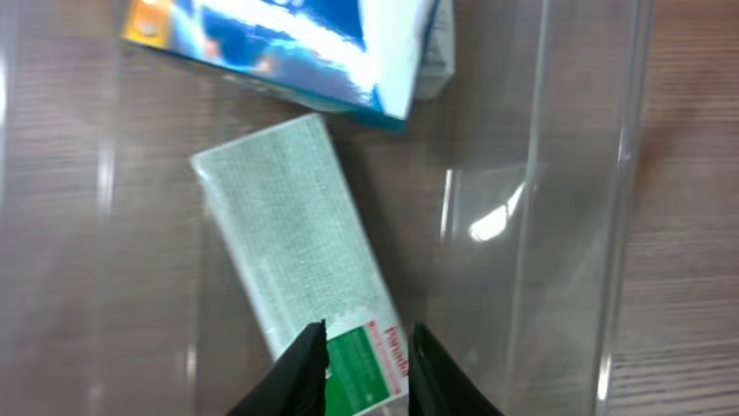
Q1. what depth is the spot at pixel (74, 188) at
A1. About 16.4 cm.

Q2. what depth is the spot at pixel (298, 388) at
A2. About 6.3 cm.

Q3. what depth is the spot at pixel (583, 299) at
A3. About 19.1 cm.

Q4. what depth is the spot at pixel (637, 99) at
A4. About 19.0 cm.

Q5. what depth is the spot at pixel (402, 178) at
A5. About 17.9 cm.

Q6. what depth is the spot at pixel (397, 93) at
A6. About 9.9 cm.

